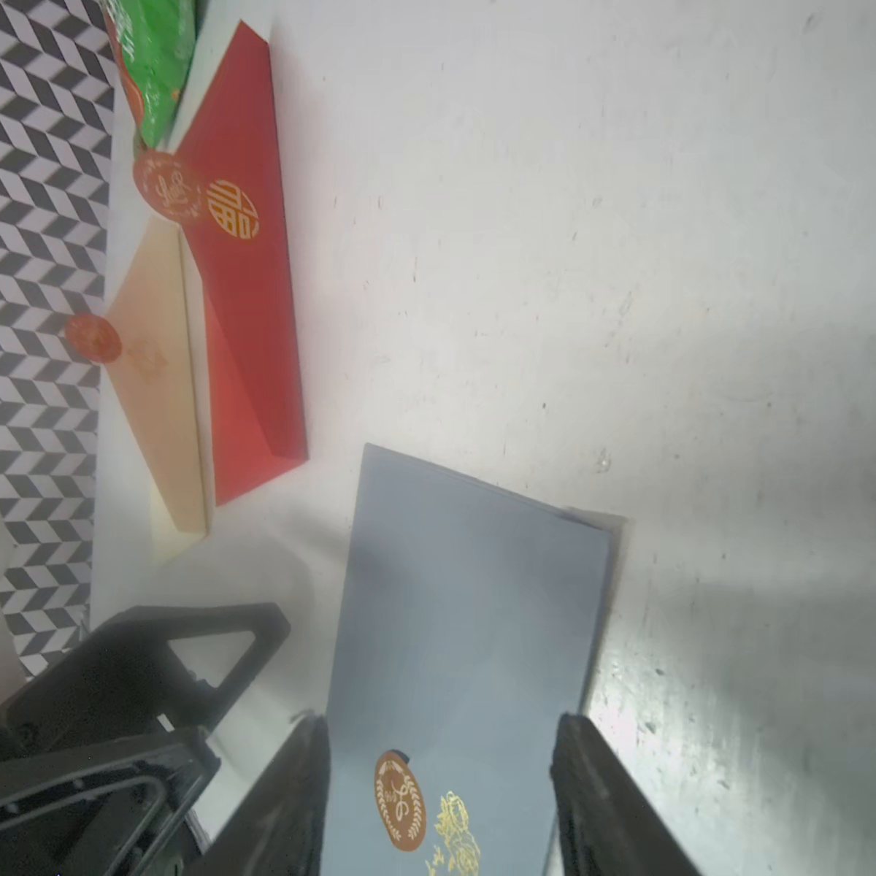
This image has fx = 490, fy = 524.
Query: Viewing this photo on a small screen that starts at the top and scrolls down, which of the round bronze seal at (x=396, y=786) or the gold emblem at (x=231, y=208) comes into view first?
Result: the gold emblem
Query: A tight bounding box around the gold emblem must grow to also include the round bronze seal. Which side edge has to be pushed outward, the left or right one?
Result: right
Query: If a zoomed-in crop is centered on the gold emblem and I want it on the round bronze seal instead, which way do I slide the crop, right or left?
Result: right
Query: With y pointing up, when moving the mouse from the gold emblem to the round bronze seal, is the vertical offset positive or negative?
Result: negative
